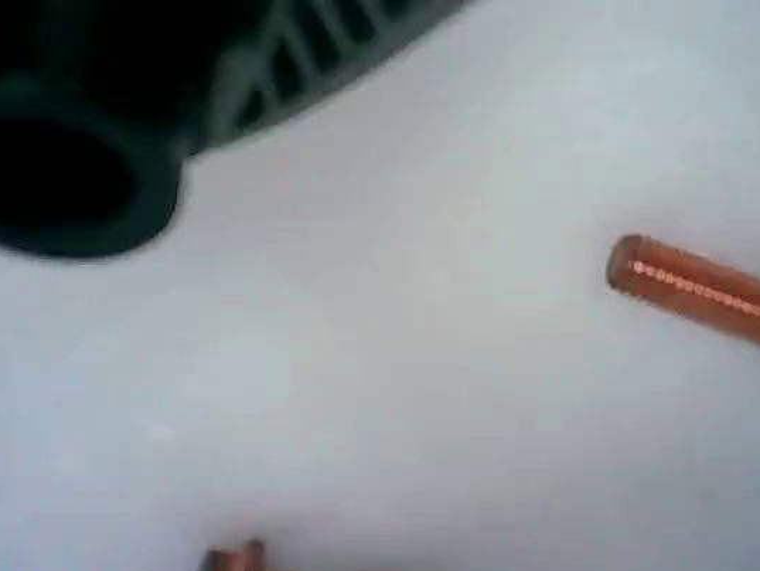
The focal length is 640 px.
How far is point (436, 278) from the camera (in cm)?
11.7
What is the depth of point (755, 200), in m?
0.109
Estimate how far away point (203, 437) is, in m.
0.123
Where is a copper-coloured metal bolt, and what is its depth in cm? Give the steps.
Location: (723, 298)
Edges: (727, 331), (748, 275)
Size in the image = sqrt((748 - 727)**2 + (331 - 275)**2) = 60 px
Real size ~ 1.0 cm
Distance from the camera = focal length * real size / size in the image = 640 * 1.0 / 60 = 10.7 cm
